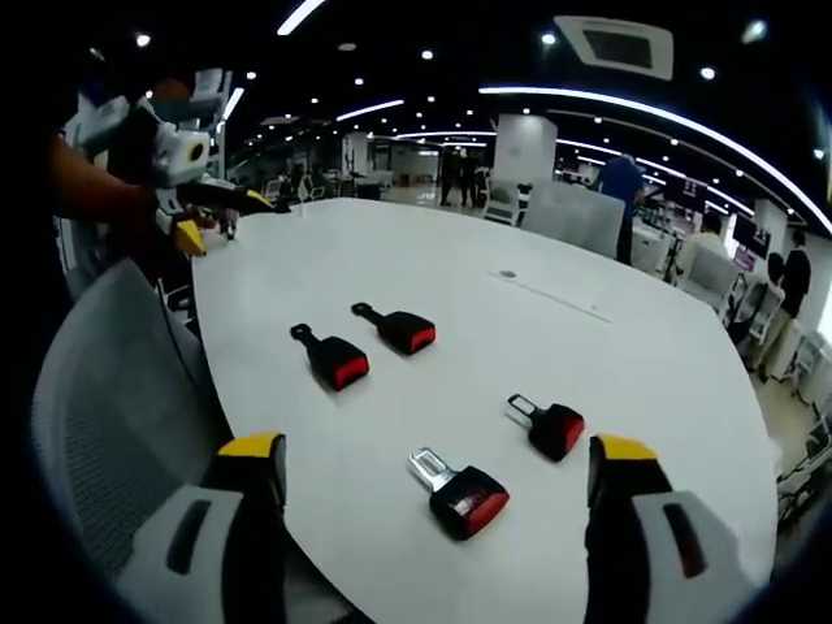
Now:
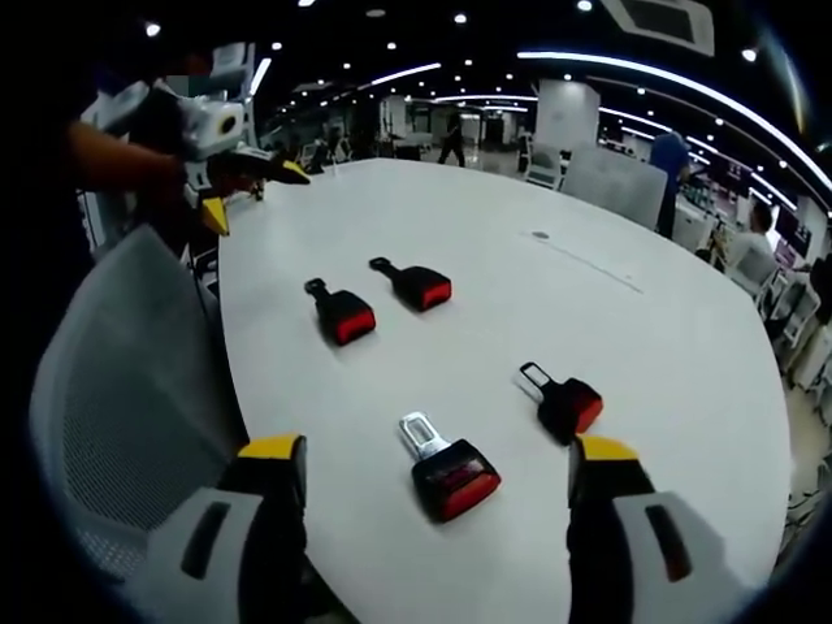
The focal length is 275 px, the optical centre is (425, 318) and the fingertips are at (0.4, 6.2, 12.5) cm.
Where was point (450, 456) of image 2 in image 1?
[462, 482]
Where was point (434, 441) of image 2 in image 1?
[444, 472]
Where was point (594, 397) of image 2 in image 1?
[576, 417]
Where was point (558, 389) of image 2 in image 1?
[544, 414]
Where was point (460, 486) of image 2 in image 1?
[477, 506]
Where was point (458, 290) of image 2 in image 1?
[439, 332]
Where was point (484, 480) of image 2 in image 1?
[496, 498]
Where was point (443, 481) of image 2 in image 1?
[461, 504]
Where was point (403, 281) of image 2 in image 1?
[388, 326]
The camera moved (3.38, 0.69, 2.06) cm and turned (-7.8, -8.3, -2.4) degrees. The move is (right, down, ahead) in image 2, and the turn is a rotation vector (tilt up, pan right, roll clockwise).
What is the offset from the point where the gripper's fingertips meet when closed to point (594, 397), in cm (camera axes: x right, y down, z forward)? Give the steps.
In image 1: (576, 417)
Lens distortion: large, but it has little effect on this depth
Without the rotation = (576, 417) rotated by (7.8, 8.3, 2.4) degrees = (621, 391)
Parallax in x = 621 - 594 = 27 px
Pixels from centre = 621 - 425 = 196 px
Depth = (focal length · move right - pixels from centre · move ahead) / parallax = (275 · 3.38 - 196 · 2.06) / 27 = (929.5 - 403.76) / 27 = 525.74 / 27 = 19.5 cm
Right of the camera ≈ 14.4 cm
Down from the camera ≈ 6.7 cm
From the fingertips = (right, down, depth) - fingertips = (14.4, 6.7, 19.5) - (0.4, 6.2, 12.5) = (14.0, 0.5, 7.0) cm
Between the fingers? no
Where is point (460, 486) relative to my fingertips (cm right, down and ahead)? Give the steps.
In image 1: (477, 506)
Lens distortion: too large to triangulate
Depth ≈ 14.9 cm
Right of the camera ≈ 2.2 cm
Down from the camera ≈ 10.6 cm
From the fingertips = (right, down, depth) - fingertips = (2.2, 10.6, 14.9) - (0.4, 6.2, 12.5) = (1.8, 4.4, 2.4) cm
Between the fingers? no
